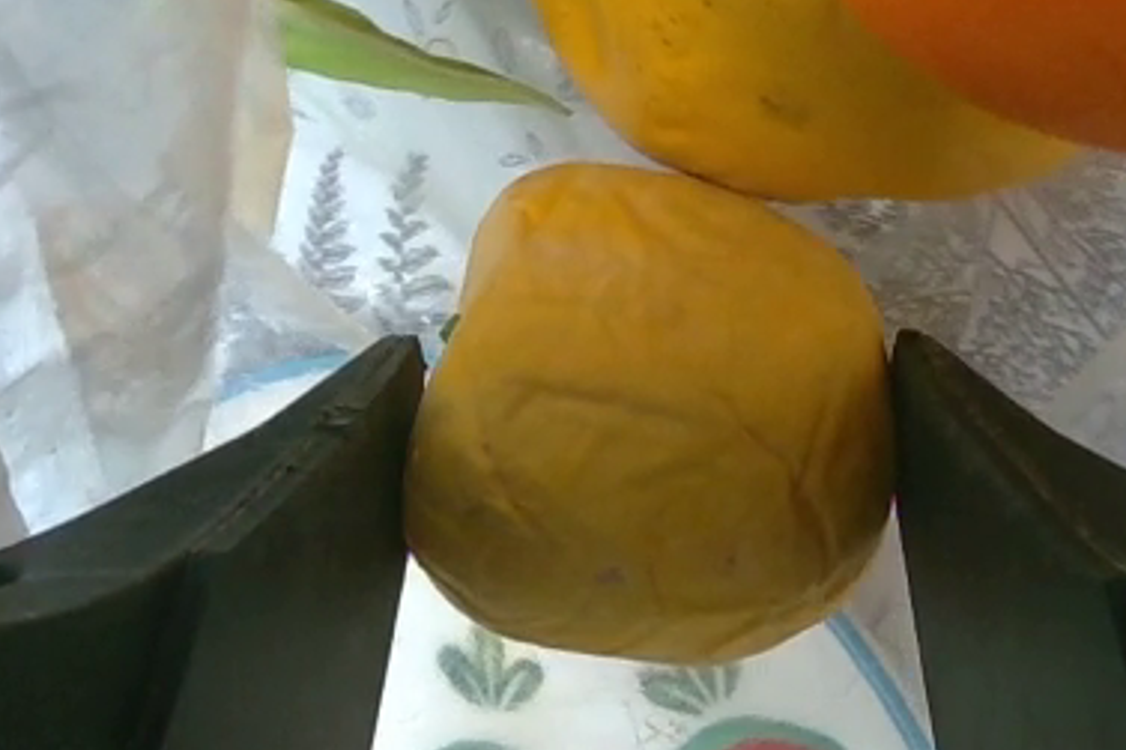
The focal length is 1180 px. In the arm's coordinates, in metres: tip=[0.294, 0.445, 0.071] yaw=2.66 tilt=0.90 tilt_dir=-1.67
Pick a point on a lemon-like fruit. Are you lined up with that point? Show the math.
Lemon-like fruit: at (652, 470)
Where the gripper would land if lowered straight down: (659, 364)
Error right in the image ~ 0.011 m
Error up in the image ~ -0.007 m
Image right, in the arm's axes = (cos(yaw), sin(yaw)) = (cos(2.66), sin(2.66)) = (-0.886, 0.463)
Image up, in the arm's axes = (-sin(yaw), cos(yaw)) = (-0.463, -0.886)
Move = error right * image right + error up * image up = 0.011 * (-0.886, 0.463) + (-0.007) * (-0.463, -0.886) = (-0.007, 0.011) m
Goal = tip + move = (0.294, 0.445) + (-0.007, 0.011) = (0.287, 0.456) m
Distance to move = sqrt((-0.007)**2 + 0.011**2) = 0.013 m
Lined up (within 0.02 m)? 0.013 < 0.02, so yes
